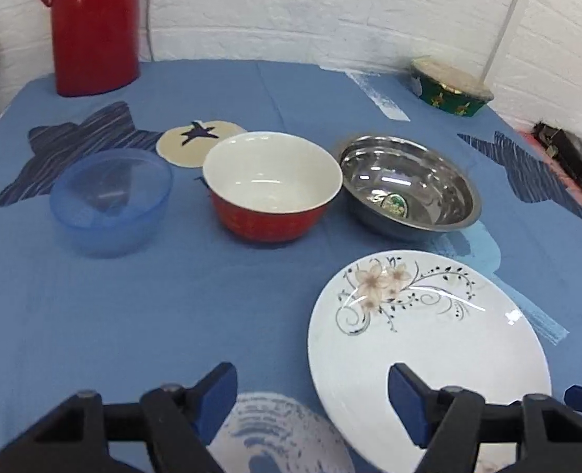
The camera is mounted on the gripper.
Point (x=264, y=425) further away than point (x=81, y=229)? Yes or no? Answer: No
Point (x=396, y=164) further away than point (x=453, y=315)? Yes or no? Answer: Yes
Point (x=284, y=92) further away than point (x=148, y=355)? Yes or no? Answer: Yes
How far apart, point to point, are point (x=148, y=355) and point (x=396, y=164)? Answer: 28.7 centimeters
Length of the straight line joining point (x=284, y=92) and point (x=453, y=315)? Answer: 39.6 centimeters
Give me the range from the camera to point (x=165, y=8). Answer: 52.5 centimeters
